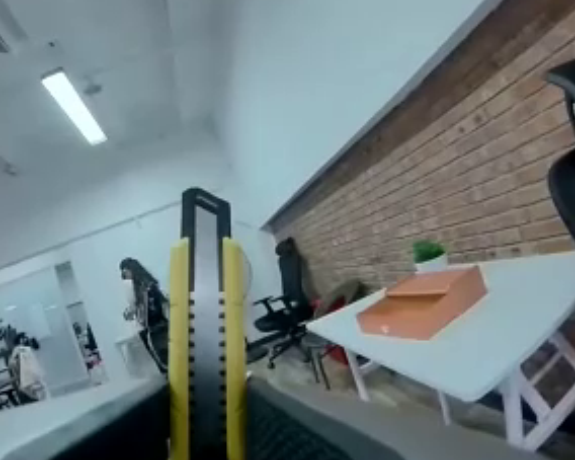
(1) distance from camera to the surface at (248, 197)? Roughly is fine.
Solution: 3.8 metres.
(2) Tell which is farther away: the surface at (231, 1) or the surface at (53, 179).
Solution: The surface at (53, 179).
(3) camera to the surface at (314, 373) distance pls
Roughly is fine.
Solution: 2.5 metres.
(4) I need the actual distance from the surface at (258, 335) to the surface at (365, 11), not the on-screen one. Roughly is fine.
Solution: 3.3 metres.
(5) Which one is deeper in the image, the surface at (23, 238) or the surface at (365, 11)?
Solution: The surface at (23, 238).
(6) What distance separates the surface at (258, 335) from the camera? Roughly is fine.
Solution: 3.5 metres.
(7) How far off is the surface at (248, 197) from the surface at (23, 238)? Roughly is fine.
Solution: 3.1 metres.
